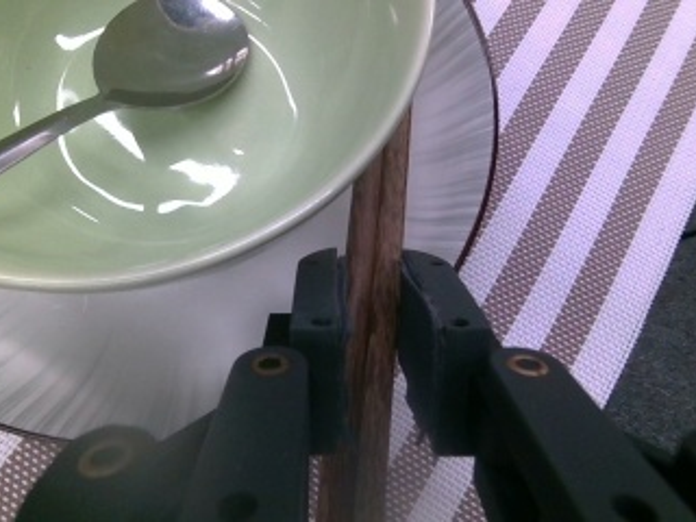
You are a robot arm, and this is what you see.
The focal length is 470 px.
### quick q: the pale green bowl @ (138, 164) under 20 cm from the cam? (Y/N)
Y

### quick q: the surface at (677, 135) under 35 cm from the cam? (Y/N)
Y

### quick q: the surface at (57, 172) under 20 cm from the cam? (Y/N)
Y

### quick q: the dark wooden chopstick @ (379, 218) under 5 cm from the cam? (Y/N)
N

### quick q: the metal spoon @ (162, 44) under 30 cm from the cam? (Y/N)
Y

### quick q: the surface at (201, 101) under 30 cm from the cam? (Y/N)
Y

